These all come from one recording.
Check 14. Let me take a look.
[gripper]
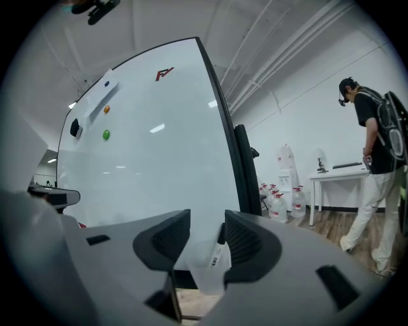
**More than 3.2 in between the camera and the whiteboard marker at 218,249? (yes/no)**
Yes

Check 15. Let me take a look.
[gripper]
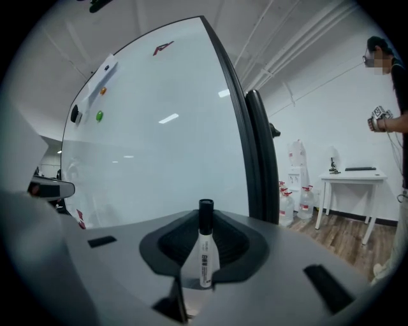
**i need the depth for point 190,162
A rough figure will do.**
5 in

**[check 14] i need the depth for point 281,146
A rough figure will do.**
72 in

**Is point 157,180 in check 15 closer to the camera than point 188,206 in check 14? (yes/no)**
Yes

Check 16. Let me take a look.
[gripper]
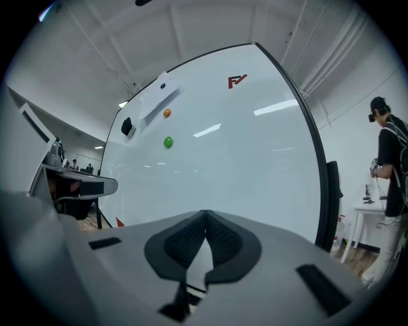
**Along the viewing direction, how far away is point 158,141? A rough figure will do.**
11 in

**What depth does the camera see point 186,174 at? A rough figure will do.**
8 in

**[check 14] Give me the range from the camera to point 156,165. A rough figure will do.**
8 in

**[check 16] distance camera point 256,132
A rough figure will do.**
7 in

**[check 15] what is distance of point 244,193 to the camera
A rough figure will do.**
5 in

